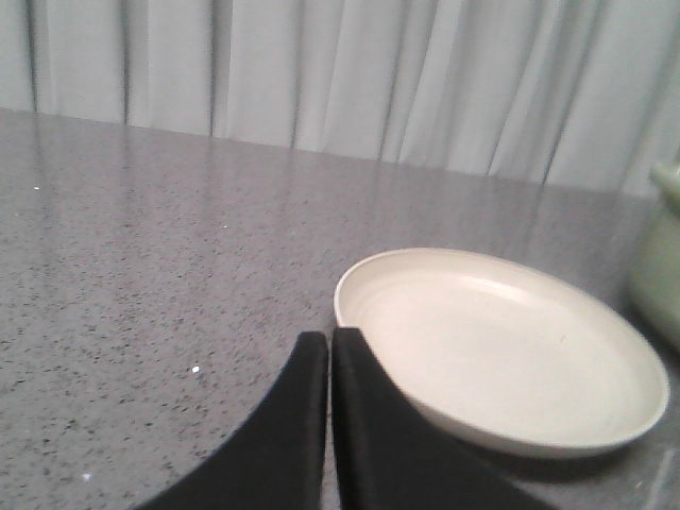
In a 1x2 grid whose cells are indexed by increasing x, which cell contains the pale green round cooking pot near (x=655, y=273), column 0 or column 1?
=> column 1
Suppose the picture is shown in a mirror. Does the shallow pale round plate near (x=511, y=358) then appear on the right?
=> no
